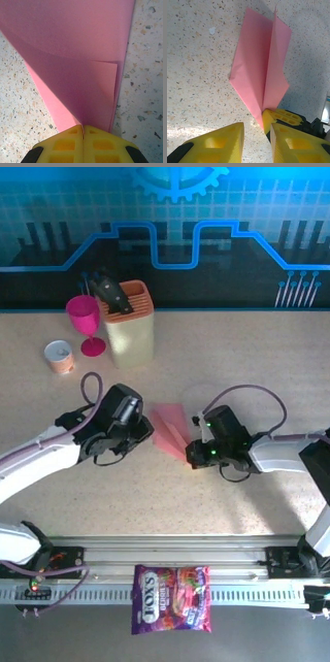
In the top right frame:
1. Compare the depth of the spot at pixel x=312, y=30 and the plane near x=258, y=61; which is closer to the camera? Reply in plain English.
When the spot at pixel x=312, y=30 and the plane near x=258, y=61 are compared by distance to the camera, the closer is the plane near x=258, y=61.
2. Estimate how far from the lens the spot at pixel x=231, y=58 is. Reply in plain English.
The camera is separated from the spot at pixel x=231, y=58 by 19.0 cm.
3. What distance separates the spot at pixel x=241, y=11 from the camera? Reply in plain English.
The camera sees the spot at pixel x=241, y=11 at a depth of 18.4 cm.
